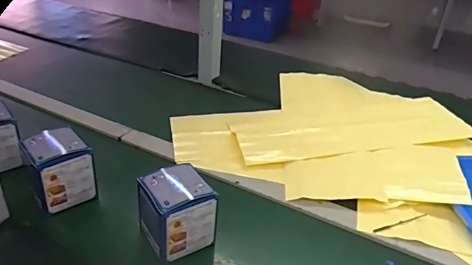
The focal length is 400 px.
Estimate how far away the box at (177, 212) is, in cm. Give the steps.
Edge pixels: (176, 164), (176, 260)
Actual span ≈ 13.1 cm
Apparent span = 260 - 164 = 96 px
Distance from the camera = focal length * actual span / apparent span = 400 * 13.1 / 96 = 54.6 cm
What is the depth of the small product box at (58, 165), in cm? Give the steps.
Edge pixels: (43, 129), (67, 208)
Actual span ≈ 12.5 cm
Apparent span = sqrt((67 - 43)^2 + (208 - 129)^2) = 83 px
Distance from the camera = focal length * actual span / apparent span = 400 * 12.5 / 83 = 60.2 cm
